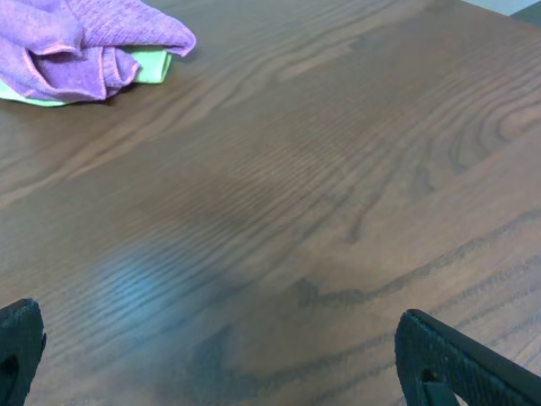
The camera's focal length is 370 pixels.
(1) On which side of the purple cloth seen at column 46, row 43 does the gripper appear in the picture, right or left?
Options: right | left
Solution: right
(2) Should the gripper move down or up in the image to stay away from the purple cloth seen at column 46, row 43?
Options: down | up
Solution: down
